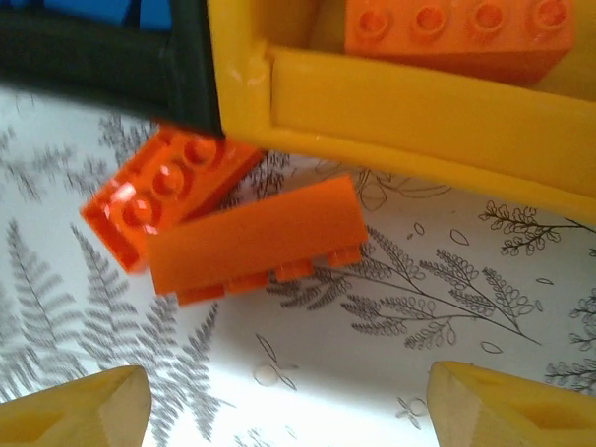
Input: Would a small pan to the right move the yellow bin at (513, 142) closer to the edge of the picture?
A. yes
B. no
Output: B. no
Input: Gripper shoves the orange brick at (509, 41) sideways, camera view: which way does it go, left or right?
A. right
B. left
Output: A. right
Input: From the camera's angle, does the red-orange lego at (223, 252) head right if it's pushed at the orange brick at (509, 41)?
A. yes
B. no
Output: A. yes
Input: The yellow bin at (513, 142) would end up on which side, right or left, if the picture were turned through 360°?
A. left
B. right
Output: B. right
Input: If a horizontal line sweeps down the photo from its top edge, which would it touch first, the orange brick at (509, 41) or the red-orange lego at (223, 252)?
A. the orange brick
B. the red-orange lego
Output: A. the orange brick
